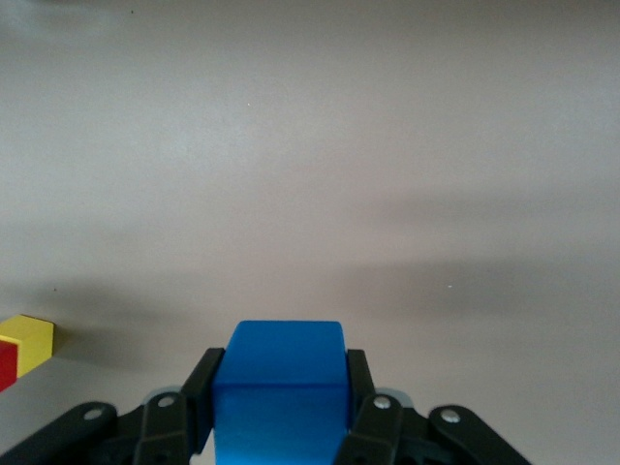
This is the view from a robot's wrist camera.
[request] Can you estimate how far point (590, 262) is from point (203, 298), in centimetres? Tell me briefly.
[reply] About 42.5 cm apart.
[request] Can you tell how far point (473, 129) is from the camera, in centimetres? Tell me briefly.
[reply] Around 37.5 cm.
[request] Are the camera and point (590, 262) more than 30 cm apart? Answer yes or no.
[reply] Yes
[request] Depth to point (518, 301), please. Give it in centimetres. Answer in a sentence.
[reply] It's 40.5 cm away.
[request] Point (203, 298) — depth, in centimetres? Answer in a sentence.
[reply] It's about 44.0 cm away.
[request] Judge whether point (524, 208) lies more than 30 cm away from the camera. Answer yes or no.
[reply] Yes
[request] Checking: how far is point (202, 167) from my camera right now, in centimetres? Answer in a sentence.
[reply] The camera is 41.0 cm from point (202, 167).
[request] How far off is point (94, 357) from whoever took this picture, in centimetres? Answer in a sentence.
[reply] The depth is 47.2 cm.
